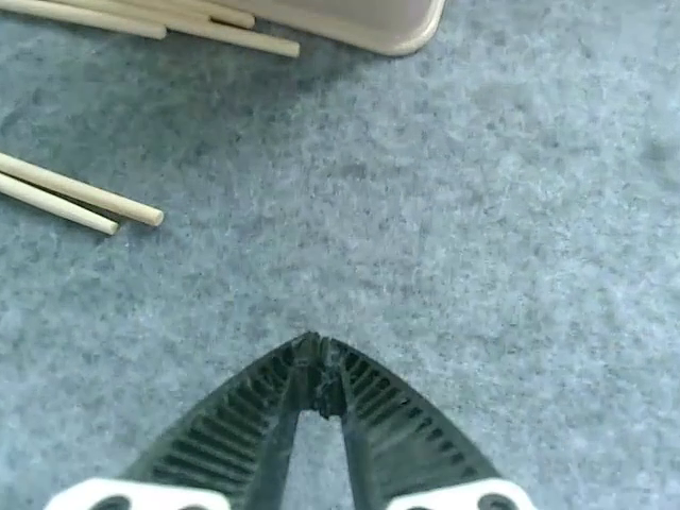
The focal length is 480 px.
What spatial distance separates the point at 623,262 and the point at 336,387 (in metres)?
0.11

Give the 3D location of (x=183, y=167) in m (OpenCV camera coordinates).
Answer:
(-0.059, -0.031, 0.167)

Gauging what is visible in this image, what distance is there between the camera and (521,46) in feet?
0.62

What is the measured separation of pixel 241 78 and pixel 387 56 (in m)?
0.06

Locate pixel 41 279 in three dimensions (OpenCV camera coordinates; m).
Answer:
(-0.099, 0.008, 0.153)

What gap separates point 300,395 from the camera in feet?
0.37

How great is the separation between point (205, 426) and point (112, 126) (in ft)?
0.41

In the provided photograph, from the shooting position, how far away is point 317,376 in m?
0.12

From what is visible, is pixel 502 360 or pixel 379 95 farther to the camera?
pixel 379 95

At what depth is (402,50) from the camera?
183 mm

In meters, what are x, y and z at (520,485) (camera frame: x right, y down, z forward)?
(0.049, 0.067, 0.141)

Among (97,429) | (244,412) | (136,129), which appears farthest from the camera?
(136,129)

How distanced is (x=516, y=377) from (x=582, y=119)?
3.93 inches

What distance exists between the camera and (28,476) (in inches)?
5.36

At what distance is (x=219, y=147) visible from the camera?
170mm

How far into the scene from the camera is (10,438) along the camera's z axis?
0.456 feet

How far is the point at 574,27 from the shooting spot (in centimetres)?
19.2

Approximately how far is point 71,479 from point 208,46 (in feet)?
0.50

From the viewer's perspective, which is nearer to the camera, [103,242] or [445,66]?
[103,242]

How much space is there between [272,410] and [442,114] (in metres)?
0.13

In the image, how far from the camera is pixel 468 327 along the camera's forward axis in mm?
154

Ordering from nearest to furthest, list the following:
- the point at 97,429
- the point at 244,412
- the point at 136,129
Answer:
the point at 244,412 → the point at 97,429 → the point at 136,129

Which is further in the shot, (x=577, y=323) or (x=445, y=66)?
(x=445, y=66)
